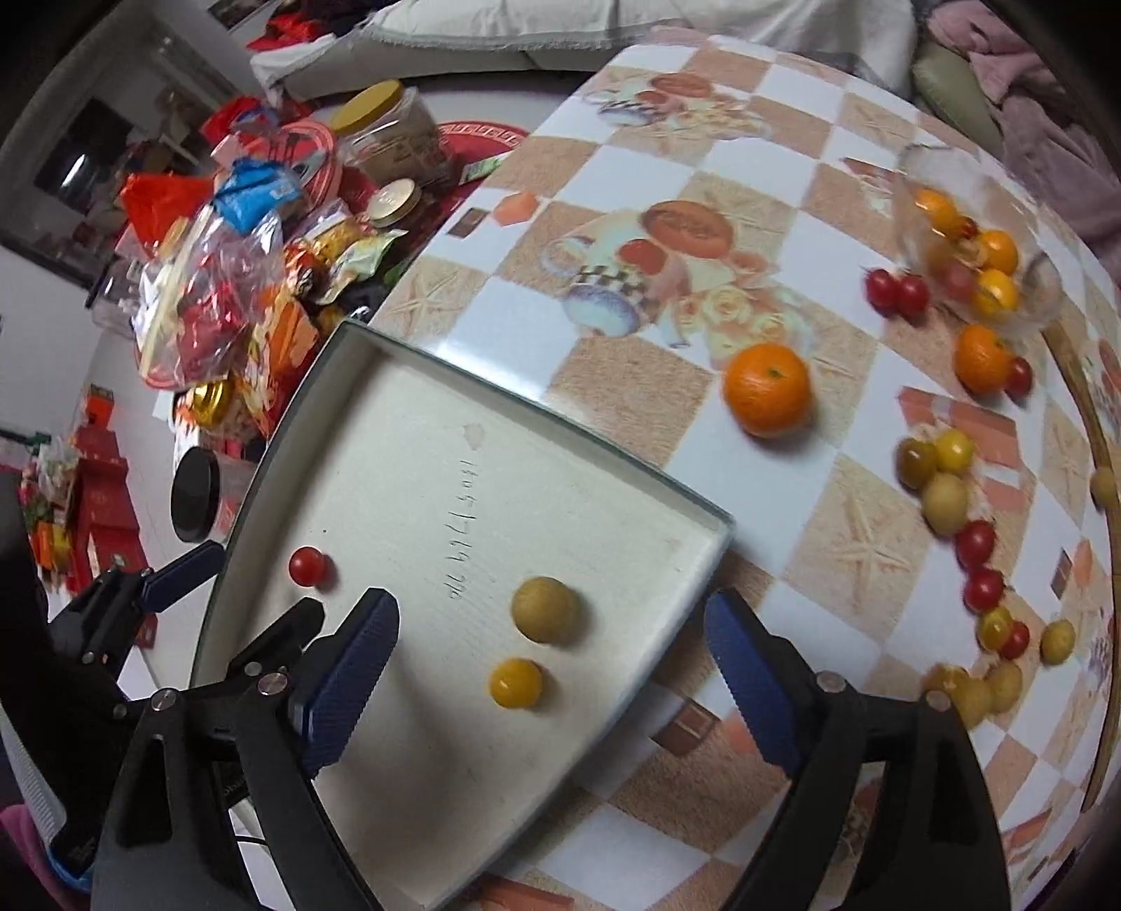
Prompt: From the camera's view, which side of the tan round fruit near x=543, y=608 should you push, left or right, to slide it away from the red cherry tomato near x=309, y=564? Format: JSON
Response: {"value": "left"}

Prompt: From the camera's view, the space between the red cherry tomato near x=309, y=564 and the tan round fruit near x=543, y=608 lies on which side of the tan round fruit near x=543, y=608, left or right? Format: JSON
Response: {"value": "left"}

